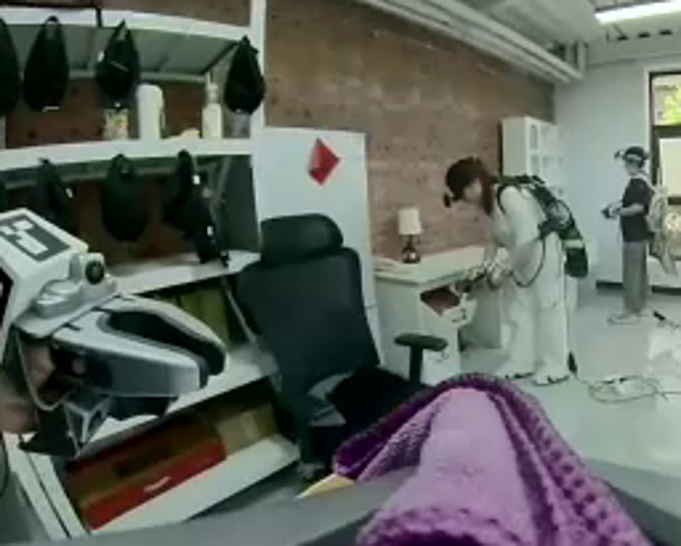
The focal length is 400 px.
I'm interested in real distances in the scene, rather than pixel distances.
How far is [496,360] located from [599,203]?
2.727m

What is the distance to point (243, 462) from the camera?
6.498 feet

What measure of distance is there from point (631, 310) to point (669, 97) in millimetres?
2632

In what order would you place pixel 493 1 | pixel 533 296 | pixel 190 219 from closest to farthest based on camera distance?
pixel 190 219
pixel 533 296
pixel 493 1

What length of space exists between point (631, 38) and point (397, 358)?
4.252 m

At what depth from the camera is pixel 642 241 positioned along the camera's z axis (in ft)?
9.164

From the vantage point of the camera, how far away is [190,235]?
4.996 ft

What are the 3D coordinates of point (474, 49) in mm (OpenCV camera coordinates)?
(1127, -2139, 3387)

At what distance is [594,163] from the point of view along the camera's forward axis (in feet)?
13.287

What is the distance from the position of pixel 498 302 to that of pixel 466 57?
2279mm

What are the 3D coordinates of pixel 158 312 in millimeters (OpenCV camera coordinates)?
(-138, 29, 321)

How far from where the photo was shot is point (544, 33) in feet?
11.828

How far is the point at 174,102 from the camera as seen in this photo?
2.092m

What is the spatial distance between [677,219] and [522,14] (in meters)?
2.944

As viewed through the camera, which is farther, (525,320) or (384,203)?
(384,203)

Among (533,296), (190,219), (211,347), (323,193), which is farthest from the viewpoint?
(533,296)

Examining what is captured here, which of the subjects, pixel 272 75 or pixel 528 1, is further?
pixel 528 1

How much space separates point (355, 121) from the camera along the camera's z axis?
2.762 meters

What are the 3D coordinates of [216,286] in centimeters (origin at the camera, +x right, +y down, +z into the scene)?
(-56.9, 6.0, 197.0)

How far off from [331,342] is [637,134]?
4.223m

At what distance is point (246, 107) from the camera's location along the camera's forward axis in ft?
5.275

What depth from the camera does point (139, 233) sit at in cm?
149.7

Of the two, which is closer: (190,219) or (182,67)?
(190,219)
